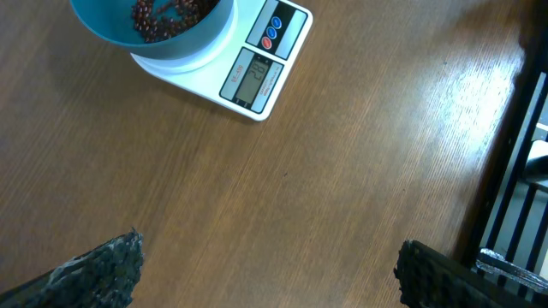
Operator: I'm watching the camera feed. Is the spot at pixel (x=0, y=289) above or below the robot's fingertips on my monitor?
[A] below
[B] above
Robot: [A] below
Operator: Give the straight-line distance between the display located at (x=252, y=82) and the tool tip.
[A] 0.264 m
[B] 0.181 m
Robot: [A] 0.264 m
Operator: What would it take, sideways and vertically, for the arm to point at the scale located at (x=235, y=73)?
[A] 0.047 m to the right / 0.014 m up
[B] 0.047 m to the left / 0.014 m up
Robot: [B] 0.047 m to the left / 0.014 m up
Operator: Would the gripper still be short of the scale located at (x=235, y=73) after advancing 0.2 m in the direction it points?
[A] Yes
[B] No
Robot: [A] Yes
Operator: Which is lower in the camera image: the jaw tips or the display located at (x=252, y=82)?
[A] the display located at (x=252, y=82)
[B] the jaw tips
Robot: [B] the jaw tips
